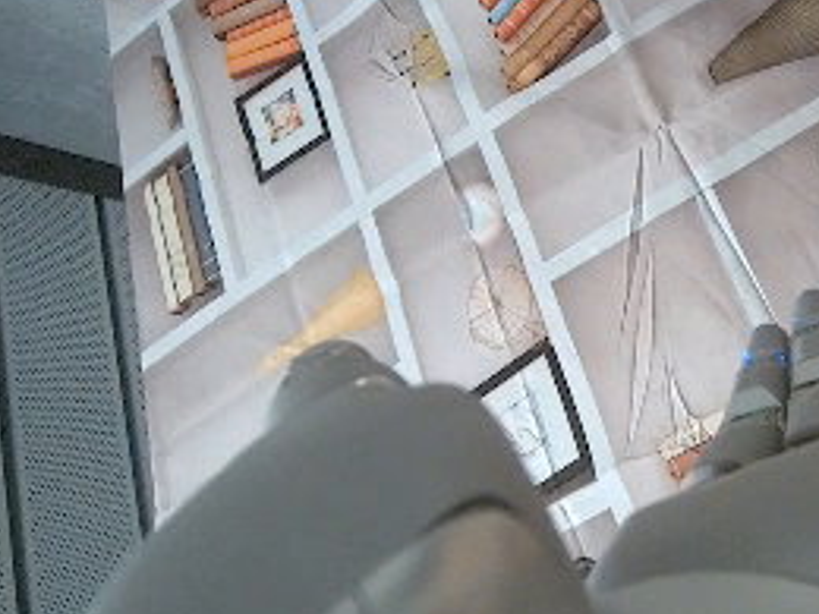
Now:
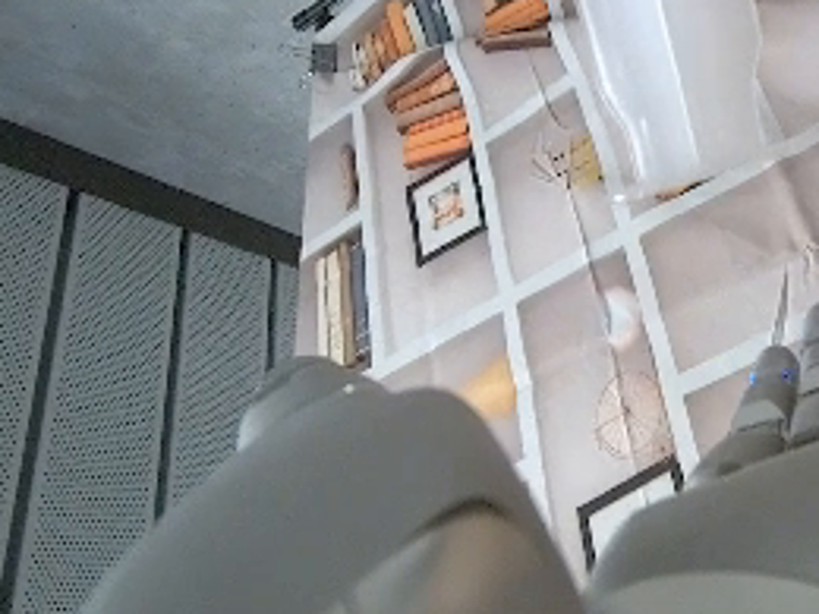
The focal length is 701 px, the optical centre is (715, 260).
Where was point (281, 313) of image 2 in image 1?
[116, 254]
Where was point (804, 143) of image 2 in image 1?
[651, 23]
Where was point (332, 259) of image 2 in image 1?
[161, 185]
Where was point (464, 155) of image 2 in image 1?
[296, 60]
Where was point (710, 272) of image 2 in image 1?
[566, 160]
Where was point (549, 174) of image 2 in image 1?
[391, 74]
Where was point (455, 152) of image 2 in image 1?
[284, 57]
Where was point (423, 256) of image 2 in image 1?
[264, 172]
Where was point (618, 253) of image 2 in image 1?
[473, 149]
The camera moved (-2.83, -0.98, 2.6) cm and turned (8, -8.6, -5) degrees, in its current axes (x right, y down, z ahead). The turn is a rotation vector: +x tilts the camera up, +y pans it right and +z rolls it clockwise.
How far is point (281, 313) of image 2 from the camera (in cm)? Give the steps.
Match in image 1: (116, 254)
Lens distortion: small
Without the rotation = (116, 254) rotated by (-8, 8.6, 5) degrees = (275, 305)
Disparity in y = 305 − 313 = -8 px, too small to triangulate
Estimated depth ≈ 153.0 cm
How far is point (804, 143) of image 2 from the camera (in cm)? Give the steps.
Match in image 1: (651, 23)
Lens distortion: small, but non-square pixels can throw off triangulation
Estimated depth ≈ 61.4 cm
